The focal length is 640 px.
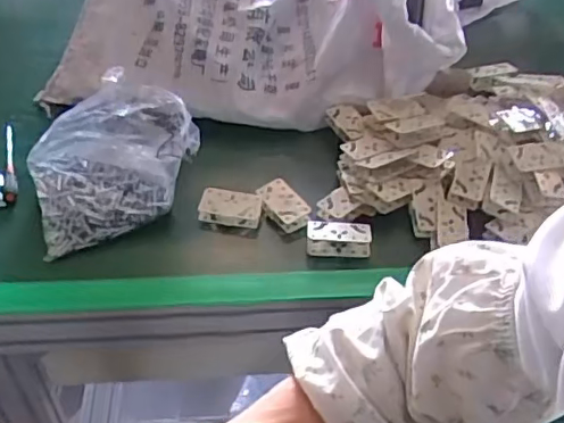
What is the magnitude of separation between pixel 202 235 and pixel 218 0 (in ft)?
1.389

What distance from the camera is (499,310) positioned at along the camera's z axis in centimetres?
34.4

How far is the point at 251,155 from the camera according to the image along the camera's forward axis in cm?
96.1

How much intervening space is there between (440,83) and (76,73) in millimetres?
587

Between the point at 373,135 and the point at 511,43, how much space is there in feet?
1.607

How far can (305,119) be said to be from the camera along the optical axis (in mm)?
965

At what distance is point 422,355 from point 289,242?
1.540 ft

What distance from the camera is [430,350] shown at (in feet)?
1.218

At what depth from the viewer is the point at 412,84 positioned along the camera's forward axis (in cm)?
100.0

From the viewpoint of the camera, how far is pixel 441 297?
15.13 inches

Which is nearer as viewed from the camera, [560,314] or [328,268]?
[560,314]

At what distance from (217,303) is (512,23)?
0.895 metres

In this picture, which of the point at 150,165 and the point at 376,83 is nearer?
the point at 150,165

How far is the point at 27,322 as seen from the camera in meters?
0.734

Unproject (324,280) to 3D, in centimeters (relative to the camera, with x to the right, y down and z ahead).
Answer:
(5.0, 8.1, 75.7)

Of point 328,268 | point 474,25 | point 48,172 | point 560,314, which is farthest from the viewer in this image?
point 474,25

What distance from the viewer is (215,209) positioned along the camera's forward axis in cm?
84.3

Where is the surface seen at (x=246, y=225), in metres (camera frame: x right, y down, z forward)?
(-0.047, 0.019, 0.842)

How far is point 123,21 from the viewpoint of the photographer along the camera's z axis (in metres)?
1.048

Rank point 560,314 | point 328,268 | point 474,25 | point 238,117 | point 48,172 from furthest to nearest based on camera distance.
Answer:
point 474,25 > point 238,117 > point 48,172 > point 328,268 > point 560,314

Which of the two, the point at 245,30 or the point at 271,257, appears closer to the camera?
the point at 271,257

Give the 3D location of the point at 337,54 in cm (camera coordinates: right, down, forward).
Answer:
(8.7, -24.7, 100.9)

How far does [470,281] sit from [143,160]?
1.835ft
